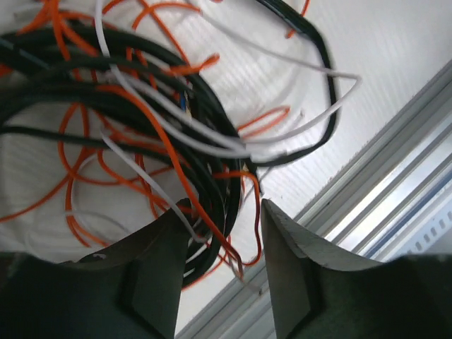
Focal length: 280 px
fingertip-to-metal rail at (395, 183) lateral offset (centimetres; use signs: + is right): 14
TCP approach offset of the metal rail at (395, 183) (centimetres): 5
